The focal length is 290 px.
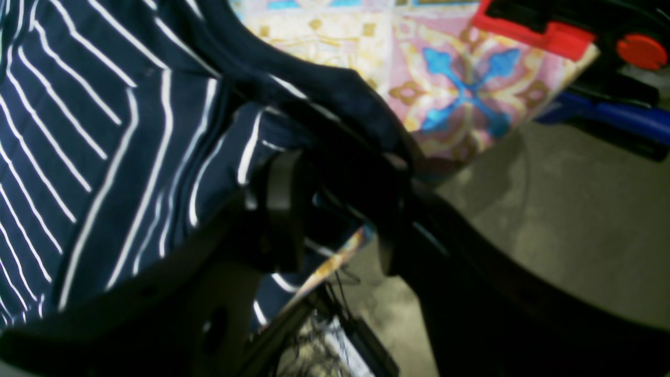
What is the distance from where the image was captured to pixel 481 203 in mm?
783

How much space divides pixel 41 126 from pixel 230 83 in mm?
181

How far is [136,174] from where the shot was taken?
0.571ft

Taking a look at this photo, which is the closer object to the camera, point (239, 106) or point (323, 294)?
point (239, 106)

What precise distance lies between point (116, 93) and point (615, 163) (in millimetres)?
990

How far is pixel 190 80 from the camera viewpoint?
0.163 metres

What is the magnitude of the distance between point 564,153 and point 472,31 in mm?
783

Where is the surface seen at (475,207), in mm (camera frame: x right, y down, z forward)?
(384, 50, 787)

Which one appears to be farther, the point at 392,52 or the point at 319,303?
the point at 319,303

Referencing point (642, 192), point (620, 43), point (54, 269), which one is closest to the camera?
point (620, 43)

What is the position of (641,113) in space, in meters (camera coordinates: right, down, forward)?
(0.183, -0.045, 0.169)

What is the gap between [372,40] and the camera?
0.164 m

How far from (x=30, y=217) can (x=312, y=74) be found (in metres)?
0.253

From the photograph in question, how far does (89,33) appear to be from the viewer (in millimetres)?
208

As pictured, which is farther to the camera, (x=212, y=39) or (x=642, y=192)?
(x=642, y=192)

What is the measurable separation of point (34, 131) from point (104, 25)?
0.102 meters

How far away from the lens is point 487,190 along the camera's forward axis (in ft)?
2.560

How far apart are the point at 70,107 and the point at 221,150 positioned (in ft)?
0.504

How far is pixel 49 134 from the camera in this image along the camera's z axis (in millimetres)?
218

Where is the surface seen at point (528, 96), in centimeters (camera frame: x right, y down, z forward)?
(9.6, -4.6, 14.1)

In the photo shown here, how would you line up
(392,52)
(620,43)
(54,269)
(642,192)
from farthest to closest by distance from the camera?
(642,192) > (54,269) > (392,52) > (620,43)

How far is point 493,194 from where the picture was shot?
2.547 feet

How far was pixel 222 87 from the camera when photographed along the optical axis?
15.9cm
